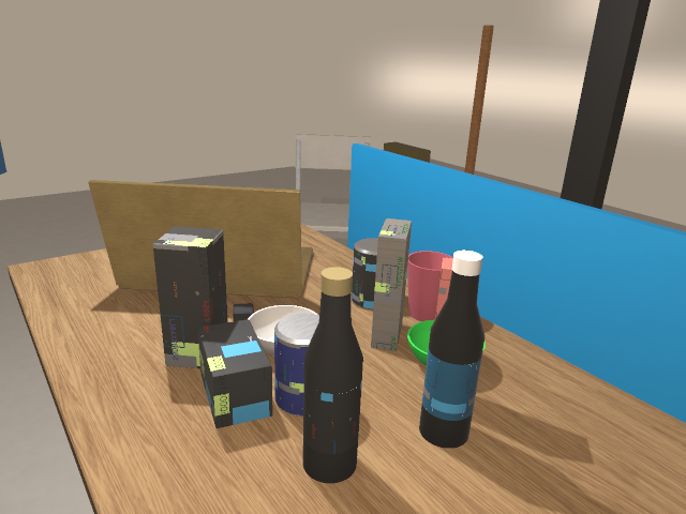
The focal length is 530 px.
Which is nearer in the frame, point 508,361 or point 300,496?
point 300,496

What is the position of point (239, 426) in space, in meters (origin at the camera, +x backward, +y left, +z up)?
(-0.634, 0.125, -0.205)

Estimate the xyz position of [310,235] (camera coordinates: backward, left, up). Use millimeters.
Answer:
(-1270, 79, 53)

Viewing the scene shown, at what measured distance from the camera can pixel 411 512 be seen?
52.8 cm

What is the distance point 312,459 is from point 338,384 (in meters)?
0.10

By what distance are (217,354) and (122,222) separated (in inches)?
14.45

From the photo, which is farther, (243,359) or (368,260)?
(368,260)

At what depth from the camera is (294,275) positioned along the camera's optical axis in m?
0.93

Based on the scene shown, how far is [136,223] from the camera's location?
0.88 meters

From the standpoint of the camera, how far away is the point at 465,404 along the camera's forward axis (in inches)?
23.38

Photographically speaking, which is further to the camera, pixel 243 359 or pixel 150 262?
pixel 150 262

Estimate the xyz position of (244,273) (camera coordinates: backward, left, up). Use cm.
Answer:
(-92.9, 17.3, -2.9)

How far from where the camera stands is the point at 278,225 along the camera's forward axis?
86.9 cm

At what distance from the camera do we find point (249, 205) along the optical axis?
2.787ft

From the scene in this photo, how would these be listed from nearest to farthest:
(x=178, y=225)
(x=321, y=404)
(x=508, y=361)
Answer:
(x=321, y=404) < (x=508, y=361) < (x=178, y=225)

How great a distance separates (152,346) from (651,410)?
702 millimetres

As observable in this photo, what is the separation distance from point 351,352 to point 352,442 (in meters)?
0.11

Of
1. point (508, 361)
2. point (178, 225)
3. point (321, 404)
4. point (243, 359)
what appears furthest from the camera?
point (178, 225)

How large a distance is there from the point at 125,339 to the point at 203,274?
0.22m

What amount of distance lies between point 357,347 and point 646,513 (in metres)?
0.34

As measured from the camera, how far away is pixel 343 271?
19.81 inches

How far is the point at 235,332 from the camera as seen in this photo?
692mm

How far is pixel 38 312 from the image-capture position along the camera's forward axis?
872mm
